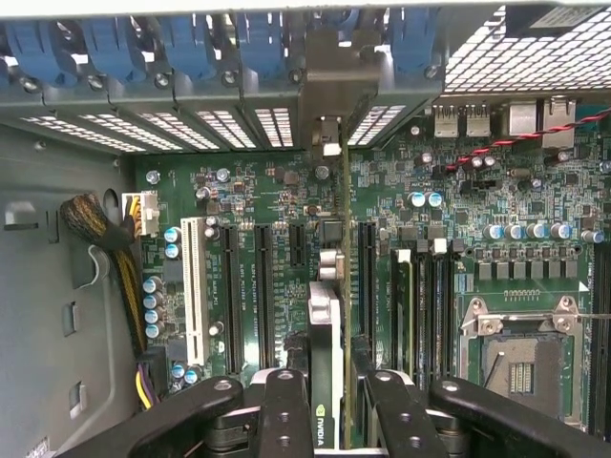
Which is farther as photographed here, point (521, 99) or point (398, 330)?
point (398, 330)

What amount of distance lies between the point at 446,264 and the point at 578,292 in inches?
3.37

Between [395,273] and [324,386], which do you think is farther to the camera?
[395,273]

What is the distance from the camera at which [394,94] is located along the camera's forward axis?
0.116m

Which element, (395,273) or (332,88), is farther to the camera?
(395,273)

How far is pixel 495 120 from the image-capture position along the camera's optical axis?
0.210 metres

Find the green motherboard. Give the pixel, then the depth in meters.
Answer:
[259,191], 0.224 meters

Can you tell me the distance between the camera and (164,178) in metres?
0.223

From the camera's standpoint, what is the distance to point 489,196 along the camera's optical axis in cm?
22.4

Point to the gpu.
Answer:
[324, 329]

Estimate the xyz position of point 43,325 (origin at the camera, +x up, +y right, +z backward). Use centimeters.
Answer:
(-3.8, -10.7, -15.2)

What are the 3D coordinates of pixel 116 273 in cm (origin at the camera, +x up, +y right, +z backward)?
(-2.2, -10.5, -21.0)

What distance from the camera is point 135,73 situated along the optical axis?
10.8 centimetres

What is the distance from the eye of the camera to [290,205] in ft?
0.736

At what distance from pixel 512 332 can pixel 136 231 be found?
0.226 meters

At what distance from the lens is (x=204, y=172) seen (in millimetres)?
223

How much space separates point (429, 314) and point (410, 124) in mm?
113

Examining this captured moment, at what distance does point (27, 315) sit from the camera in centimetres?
14.3

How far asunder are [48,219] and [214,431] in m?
0.121
